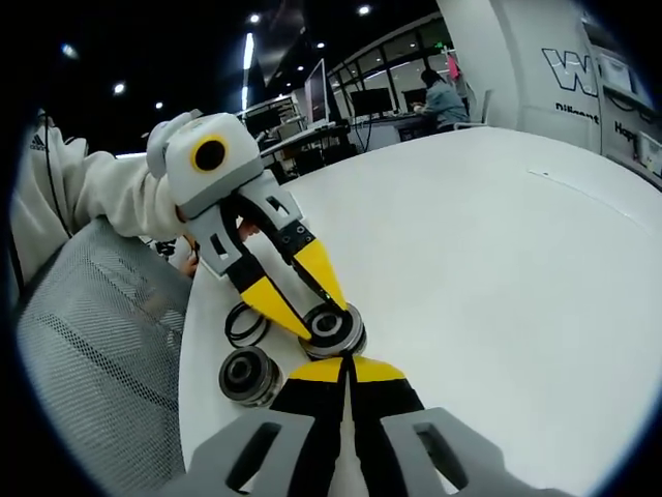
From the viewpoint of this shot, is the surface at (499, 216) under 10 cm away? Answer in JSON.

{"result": false}

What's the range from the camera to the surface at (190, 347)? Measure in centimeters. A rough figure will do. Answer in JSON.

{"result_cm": 17}

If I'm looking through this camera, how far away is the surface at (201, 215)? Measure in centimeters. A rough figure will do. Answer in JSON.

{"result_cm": 15}

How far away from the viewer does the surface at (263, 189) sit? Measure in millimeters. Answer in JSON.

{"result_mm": 162}

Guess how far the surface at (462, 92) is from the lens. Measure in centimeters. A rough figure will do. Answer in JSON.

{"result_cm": 156}

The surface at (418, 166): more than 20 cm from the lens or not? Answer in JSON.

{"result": true}

